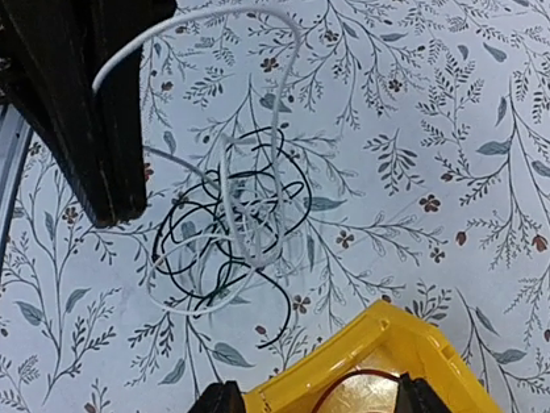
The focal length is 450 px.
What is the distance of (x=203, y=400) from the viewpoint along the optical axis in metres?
0.087

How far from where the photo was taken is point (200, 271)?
13.66 inches

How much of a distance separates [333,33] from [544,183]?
26.3 centimetres

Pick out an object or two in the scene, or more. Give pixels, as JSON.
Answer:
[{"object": "white cable", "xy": [217, 15]}]

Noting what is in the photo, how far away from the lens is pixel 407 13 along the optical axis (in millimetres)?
458

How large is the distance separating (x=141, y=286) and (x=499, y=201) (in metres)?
0.308

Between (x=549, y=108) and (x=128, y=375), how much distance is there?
0.463 m

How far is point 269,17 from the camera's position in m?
0.462

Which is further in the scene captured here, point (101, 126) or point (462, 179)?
point (462, 179)

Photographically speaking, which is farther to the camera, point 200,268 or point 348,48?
point 348,48

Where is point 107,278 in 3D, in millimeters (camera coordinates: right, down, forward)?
(-138, 60, 349)

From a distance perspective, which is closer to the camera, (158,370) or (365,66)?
(158,370)

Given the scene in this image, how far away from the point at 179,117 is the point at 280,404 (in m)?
0.270

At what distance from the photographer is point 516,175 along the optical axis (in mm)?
366

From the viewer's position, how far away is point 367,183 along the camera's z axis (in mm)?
372

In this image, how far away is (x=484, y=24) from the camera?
0.447 metres

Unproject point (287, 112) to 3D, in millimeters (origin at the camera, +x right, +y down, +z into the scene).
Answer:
(11, -86, 406)

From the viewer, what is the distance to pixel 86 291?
13.57 inches
